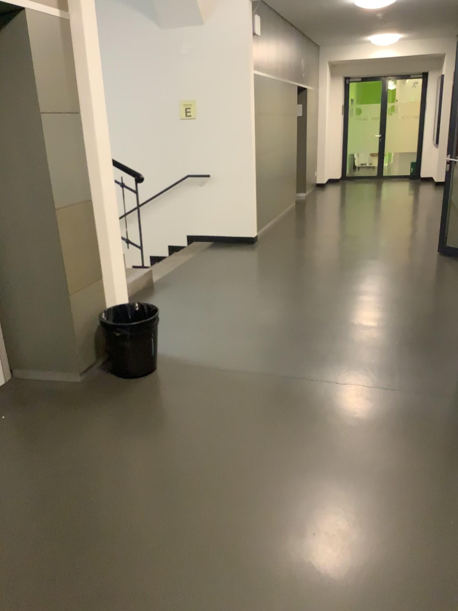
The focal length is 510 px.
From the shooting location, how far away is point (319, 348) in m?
3.55

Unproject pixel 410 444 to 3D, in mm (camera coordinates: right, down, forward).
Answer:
(878, 698, 2465)

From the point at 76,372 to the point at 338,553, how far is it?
1965 millimetres

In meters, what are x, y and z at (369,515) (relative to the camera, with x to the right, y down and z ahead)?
(0.56, 0.86, 2.03)

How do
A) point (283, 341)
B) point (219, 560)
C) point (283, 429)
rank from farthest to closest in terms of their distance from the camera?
point (283, 341) → point (283, 429) → point (219, 560)

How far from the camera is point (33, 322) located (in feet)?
10.3

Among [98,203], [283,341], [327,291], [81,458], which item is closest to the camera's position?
[81,458]

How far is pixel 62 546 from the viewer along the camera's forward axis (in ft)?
6.37

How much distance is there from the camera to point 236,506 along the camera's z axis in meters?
2.11

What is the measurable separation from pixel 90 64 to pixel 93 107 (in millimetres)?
235

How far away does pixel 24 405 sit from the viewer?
9.78 ft

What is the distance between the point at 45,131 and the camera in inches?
107

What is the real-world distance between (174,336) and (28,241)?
1320mm

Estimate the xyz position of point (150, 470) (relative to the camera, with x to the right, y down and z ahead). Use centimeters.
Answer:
(-36, 79, 236)

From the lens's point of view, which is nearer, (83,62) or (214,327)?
(83,62)

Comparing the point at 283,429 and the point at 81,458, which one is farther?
the point at 283,429

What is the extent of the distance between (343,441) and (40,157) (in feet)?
7.06

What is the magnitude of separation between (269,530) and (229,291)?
299 cm

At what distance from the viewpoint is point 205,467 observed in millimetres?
2363

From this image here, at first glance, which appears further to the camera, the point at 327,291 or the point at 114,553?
the point at 327,291

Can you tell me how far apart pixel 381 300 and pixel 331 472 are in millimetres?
2385

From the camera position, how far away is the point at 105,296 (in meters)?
3.39

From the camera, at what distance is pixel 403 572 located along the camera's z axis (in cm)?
177
